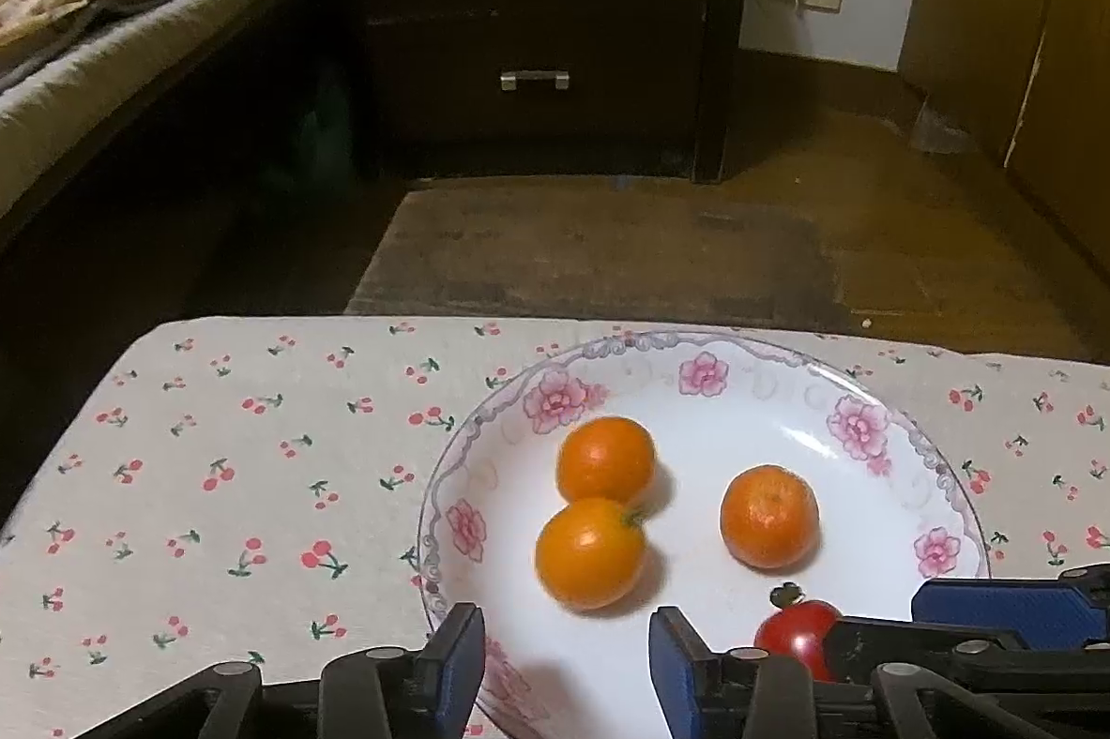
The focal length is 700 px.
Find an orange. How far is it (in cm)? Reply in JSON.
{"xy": [768, 511], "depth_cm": 22.1}
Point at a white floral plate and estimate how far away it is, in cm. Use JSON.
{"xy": [726, 406], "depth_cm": 27.5}
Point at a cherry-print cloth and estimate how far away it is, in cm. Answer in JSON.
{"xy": [232, 499], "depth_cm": 25.7}
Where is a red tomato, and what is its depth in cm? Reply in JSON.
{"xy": [799, 625], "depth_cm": 18.8}
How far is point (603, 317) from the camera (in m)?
0.36
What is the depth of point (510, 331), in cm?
32.1
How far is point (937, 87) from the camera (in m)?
1.03
